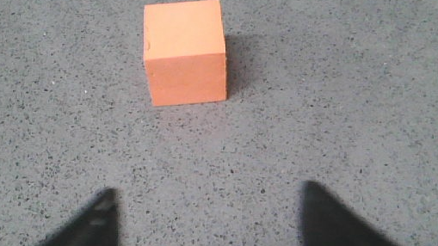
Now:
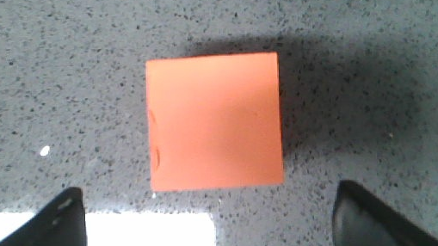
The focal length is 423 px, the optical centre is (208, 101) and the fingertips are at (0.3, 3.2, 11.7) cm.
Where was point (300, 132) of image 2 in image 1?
[244, 80]
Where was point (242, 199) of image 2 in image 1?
[206, 119]
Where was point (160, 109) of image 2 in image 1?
[151, 24]
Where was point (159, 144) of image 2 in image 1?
[150, 39]
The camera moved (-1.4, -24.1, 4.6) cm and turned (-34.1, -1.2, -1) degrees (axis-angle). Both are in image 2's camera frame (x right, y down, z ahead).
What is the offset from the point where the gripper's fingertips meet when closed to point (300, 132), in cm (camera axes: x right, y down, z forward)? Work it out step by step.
In image 1: (244, 80)
Lens distortion: small
Corrected for the turn = (244, 80) rotated by (34.1, 1.2, 1) degrees = (266, -217)
Shift in y = -217 - 132 = -349 px
Pixels from centre = -217 - 101 = -318 px
Depth = (focal length * move down - pixels from centre * move ahead) / shift = (423 * (-24.1) - (-318) * 4.6) / (-349) = (-10194.3 - (-1462.8)) / (-349) = -8731.5 / (-349) = 25.0 cm
Right of the camera = (x - centre x) * depth / focal length = (300 - 208) * 25.0 / 423 = 5.4 cm
Down from the camera = (y - centre y) * depth / focal length = (132 - 101) * 25.0 / 423 = 1.8 cm
Offset = (right, down, depth) - fingertips = (5.4, 1.8, 25.0) - (0.3, 3.2, 11.7) = (5.1, -1.4, 13.3) cm
Is that point where the fingertips would close? no
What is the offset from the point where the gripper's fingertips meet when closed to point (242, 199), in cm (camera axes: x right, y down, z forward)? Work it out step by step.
In image 1: (206, 119)
Lens distortion: small
Corrected for the turn = (206, 119) rotated by (34.1, 1.2, 1) degrees = (218, -160)
Shift in y = -160 - 199 = -359 px
Pixels from centre = -160 - 101 = -261 px
Depth = (focal length * move down - pixels from centre * move ahead) / shift = (423 * (-24.1) - (-261) * 4.6) / (-359) = (-10194.3 - (-1200.6)) / (-359) = -8993.7 / (-359) = 25.1 cm
Right of the camera = (x - centre x) * depth / focal length = (242 - 208) * 25.1 / 423 = 2.0 cm
Down from the camera = (y - centre y) * depth / focal length = (199 - 101) * 25.1 / 423 = 5.8 cm
Offset = (right, down, depth) - fingertips = (2.0, 5.8, 25.1) - (0.3, 3.2, 11.7) = (1.7, 2.6, 13.4) cm
Is that point where the fingertips would close? no
